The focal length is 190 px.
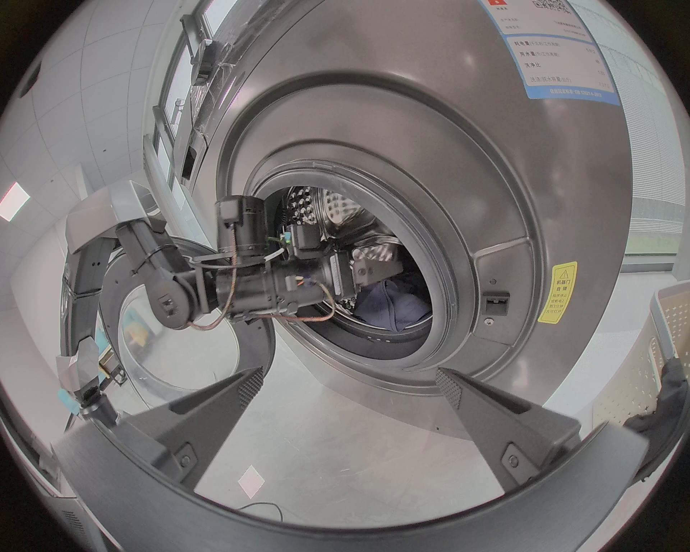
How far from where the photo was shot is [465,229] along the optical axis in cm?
11.3

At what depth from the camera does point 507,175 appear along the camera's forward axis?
0.247 ft

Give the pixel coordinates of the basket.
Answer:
(673, 331)

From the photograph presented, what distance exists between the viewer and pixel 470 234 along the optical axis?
112 mm

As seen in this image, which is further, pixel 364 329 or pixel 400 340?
pixel 364 329

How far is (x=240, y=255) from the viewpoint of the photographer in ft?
0.541

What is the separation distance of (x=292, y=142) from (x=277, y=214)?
15.4 cm

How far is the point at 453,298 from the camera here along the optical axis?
0.476 feet

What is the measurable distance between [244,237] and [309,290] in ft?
0.288

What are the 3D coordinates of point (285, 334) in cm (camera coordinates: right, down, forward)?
(-15.3, 15.0, 45.6)

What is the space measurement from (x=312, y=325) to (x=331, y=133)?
333 millimetres

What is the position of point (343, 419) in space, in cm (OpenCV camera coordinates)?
(-0.7, 45.2, 49.6)

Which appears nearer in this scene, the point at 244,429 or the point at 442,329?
the point at 442,329

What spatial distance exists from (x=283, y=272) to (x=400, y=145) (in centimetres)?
15.7

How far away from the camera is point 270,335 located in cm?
39.2

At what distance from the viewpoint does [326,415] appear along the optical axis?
52.4cm

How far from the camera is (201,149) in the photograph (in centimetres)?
19.8

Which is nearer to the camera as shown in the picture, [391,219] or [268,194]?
[391,219]
